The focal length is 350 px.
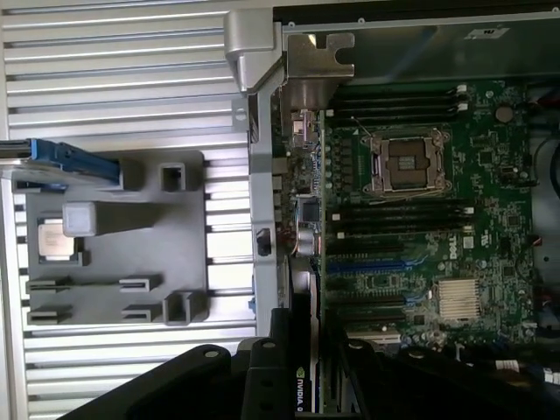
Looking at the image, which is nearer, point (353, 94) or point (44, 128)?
point (353, 94)

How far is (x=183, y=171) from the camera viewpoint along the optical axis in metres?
0.376

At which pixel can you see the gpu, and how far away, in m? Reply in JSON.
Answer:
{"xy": [304, 306], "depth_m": 0.151}

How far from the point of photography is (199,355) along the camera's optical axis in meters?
0.105

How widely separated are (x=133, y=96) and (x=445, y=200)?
38.9cm

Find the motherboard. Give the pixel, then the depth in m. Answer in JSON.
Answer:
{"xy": [420, 220], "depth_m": 0.393}

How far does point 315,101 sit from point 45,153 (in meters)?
0.221

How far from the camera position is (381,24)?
0.245 meters

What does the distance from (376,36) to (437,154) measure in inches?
6.91

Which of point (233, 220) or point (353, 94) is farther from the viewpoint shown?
point (233, 220)

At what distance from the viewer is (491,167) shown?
1.289 feet

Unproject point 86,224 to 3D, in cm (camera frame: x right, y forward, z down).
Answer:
(-15.7, 27.8, 0.9)

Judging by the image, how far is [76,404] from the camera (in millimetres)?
430

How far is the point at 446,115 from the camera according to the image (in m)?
0.390

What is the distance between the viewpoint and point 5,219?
42.3 centimetres

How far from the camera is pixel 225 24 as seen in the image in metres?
0.253

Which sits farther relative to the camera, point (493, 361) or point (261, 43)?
point (493, 361)

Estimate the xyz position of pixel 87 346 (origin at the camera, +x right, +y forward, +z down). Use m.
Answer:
(-0.240, 0.426, 0.165)

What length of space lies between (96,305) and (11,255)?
0.126 meters
